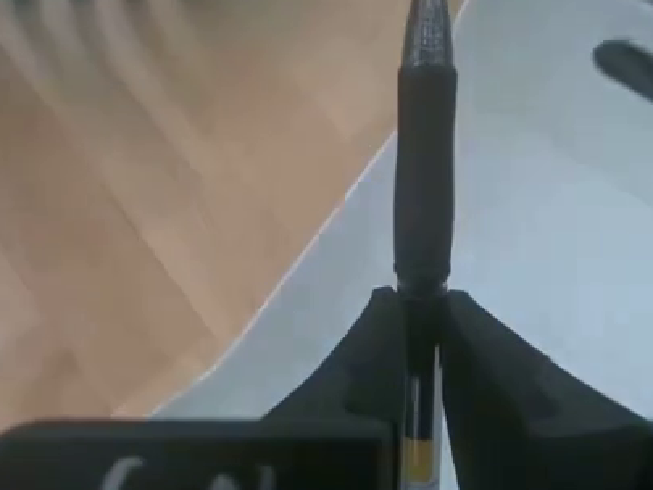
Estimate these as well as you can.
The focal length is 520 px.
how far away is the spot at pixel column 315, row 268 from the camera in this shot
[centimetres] 21.3 cm
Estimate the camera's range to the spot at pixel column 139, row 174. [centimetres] 23.2 cm
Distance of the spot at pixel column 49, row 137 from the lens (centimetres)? 24.1 cm
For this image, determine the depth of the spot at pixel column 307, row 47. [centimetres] 24.0 cm
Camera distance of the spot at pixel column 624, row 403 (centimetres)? 18.6 cm
